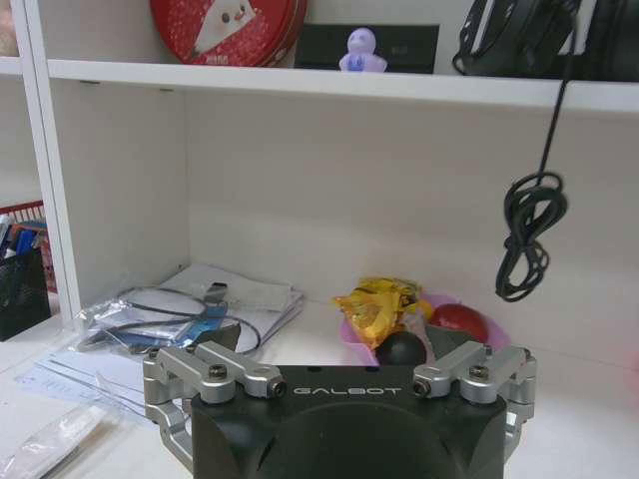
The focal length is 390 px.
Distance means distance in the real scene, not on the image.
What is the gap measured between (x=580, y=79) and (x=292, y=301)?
0.47 metres

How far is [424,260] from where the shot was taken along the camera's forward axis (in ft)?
1.97

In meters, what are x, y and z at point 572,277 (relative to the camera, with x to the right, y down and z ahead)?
(0.358, 0.050, 0.539)

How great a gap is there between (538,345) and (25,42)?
0.77 metres

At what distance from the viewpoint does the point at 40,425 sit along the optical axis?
15.17 inches

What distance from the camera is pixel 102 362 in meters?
0.46

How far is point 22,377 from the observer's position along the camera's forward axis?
0.45 meters

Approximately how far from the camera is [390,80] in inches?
12.45

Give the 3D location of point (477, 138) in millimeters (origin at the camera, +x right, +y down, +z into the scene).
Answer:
(220, -141, 526)

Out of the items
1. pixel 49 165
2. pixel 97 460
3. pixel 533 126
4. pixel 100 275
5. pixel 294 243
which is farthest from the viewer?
pixel 294 243

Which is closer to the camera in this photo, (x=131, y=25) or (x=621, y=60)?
(x=621, y=60)

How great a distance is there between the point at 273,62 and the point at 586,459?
594mm

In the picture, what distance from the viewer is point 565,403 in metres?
0.47

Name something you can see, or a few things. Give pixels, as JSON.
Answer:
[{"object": "pink bowl", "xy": [439, 323]}]

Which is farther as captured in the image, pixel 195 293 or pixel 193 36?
pixel 195 293

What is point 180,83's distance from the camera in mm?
379

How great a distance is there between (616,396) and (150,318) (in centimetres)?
60.3

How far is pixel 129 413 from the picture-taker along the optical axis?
0.41m
